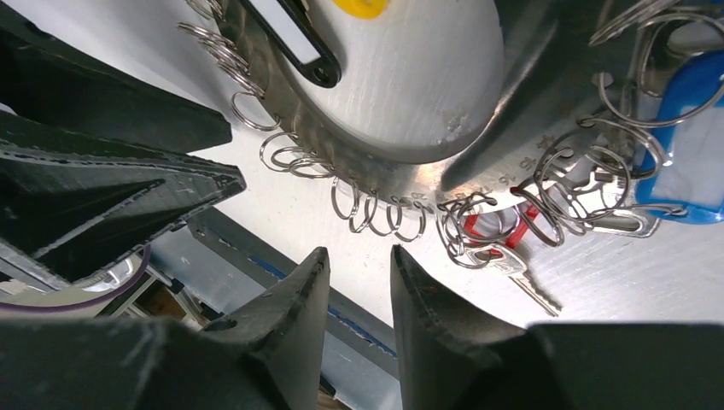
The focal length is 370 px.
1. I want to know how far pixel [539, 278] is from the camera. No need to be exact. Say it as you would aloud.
one hundred fifty-four millimetres
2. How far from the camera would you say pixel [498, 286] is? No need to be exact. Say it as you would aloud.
one hundred seventy-three millimetres
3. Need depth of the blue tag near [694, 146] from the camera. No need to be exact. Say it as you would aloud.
eighty-eight millimetres
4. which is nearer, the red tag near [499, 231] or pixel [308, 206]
the red tag near [499, 231]
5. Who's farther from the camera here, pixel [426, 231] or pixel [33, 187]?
pixel [426, 231]
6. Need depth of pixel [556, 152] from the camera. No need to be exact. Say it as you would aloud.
one hundred six millimetres
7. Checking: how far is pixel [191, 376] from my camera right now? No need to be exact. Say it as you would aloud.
thirty-five millimetres
